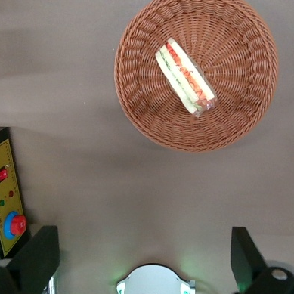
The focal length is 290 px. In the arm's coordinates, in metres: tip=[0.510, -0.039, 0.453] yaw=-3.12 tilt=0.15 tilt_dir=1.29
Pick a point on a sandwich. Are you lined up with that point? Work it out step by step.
Sandwich: at (185, 75)
Where the gripper would land: (170, 96)
Gap right in the image ≈ 0.026 m
Gap up in the image ≈ 0.048 m
Image right, in the arm's axes = (cos(yaw), sin(yaw)) = (cos(-3.12), sin(-3.12)) = (-1.000, -0.022)
Image up, in the arm's axes = (-sin(yaw), cos(yaw)) = (0.022, -1.000)
Move = gap right × image right + gap up × image up = 0.026 × (-1.000, -0.022) + 0.048 × (0.022, -1.000) = (-0.025, -0.049) m
Goal = tip + move = (0.510, -0.039) + (-0.025, -0.049) = (0.485, -0.088) m
Length of the move = √((-0.025)² + (-0.049)²) = 0.055 m
Lined up (within 0.02 m)? 0.055 ≥ 0.02, so no
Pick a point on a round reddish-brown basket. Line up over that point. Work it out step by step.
Round reddish-brown basket: at (144, 111)
Where the gripper would land: (170, 96)
Gap right in the image ≈ -0.052 m
Gap up in the image ≈ -0.027 m
Image right, in the arm's axes = (cos(yaw), sin(yaw)) = (cos(-3.12), sin(-3.12)) = (-1.000, -0.022)
Image up, in the arm's axes = (-sin(yaw), cos(yaw)) = (0.022, -1.000)
Move = gap right × image right + gap up × image up = -0.052 × (-1.000, -0.022) + (-0.027) × (0.022, -1.000) = (0.051, 0.028) m
Goal = tip + move = (0.510, -0.039) + (0.051, 0.028) = (0.561, -0.011) m
Length of the move = √(0.051² + 0.028²) = 0.058 m
Lined up already (within 0.02 m)? 0.058 ≥ 0.02, so no
